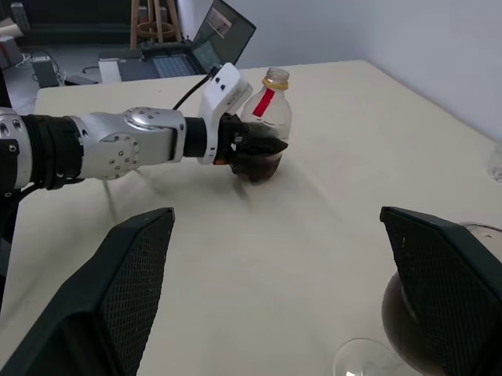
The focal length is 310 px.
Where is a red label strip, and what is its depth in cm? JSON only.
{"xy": [264, 103], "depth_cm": 37.5}
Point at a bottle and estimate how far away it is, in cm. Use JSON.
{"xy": [266, 126], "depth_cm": 38.2}
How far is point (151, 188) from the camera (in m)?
0.405
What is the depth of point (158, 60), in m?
1.099
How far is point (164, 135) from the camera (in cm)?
32.7
